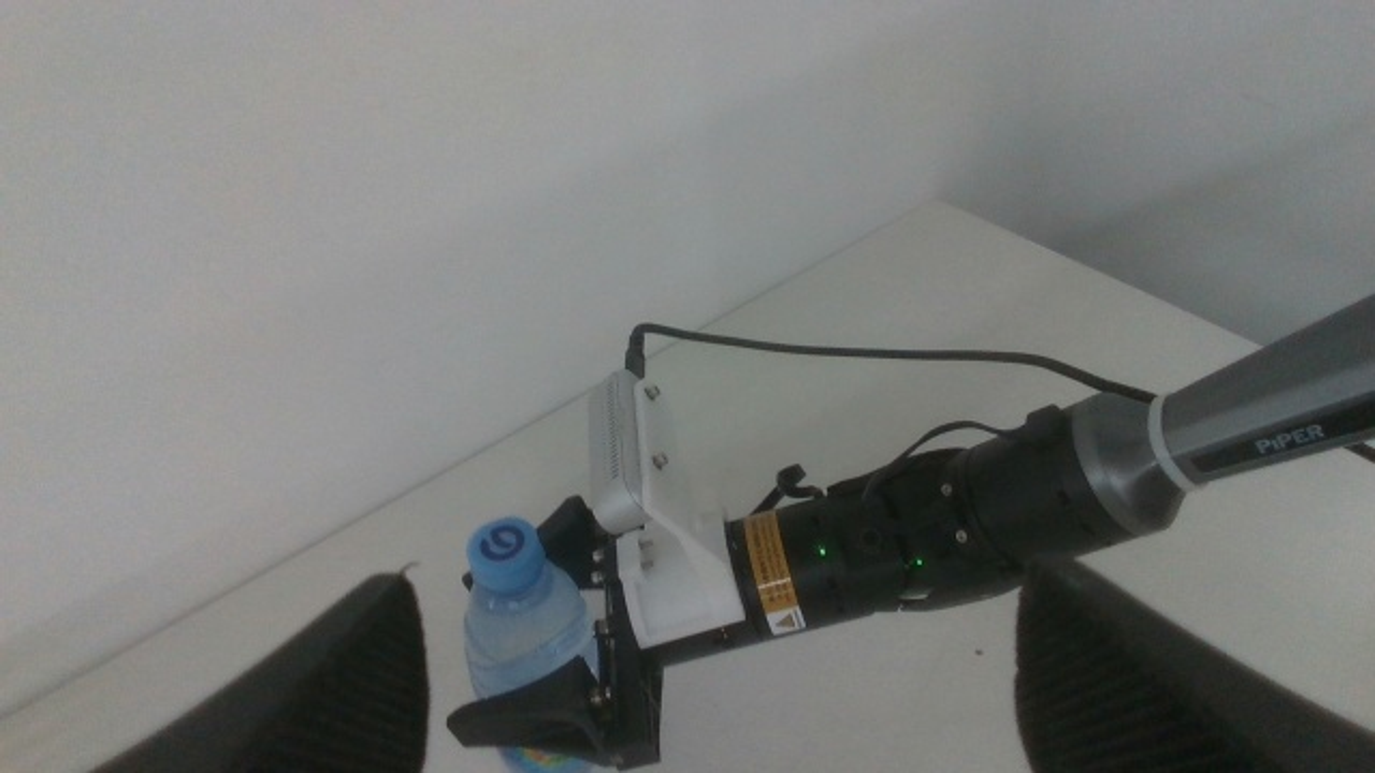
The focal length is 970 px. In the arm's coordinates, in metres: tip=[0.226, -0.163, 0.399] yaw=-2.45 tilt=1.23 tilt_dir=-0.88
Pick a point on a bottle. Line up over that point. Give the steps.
Bottle: pixel (527, 623)
Going straight down, the gripper lands: below the image
Error right in the image ~ -0.079 m
Error up in the image ~ 0.182 m
Image right, in the arm's axes = (cos(yaw), sin(yaw)) = (cos(-2.45), sin(-2.45)) = (-0.770, -0.638)
Image up, in the arm's axes = (-sin(yaw), cos(yaw)) = (0.638, -0.770)
Move = error right * image right + error up * image up = -0.079 * (-0.770, -0.638) + 0.182 * (0.638, -0.770) = (0.177, -0.090) m
Target = tip + move = (0.226, -0.163) + (0.177, -0.090) = (0.403, -0.253) m
Distance to move = sqrt(0.177**2 + (-0.090)**2) = 0.199 m
Lined up before the move (within 0.02 m)? 0.199 >= 0.02, so no
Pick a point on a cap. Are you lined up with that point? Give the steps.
Cap: pixel (503, 546)
Going straight down, the gripper lands: below the image
Error right in the image ~ -0.089 m
Error up in the image ~ 0.206 m
Image right, in the arm's axes = (cos(yaw), sin(yaw)) = (cos(-2.45), sin(-2.45)) = (-0.770, -0.638)
Image up, in the arm's axes = (-sin(yaw), cos(yaw)) = (0.638, -0.770)
Move = error right * image right + error up * image up = -0.089 * (-0.770, -0.638) + 0.206 * (0.638, -0.770) = (0.200, -0.102) m
Target = tip + move = (0.226, -0.163) + (0.200, -0.102) = (0.426, -0.265) m
Distance to move = sqrt(0.200**2 + (-0.102)**2) = 0.225 m
Lined up (within 0.02 m)? 0.225 >= 0.02, so no
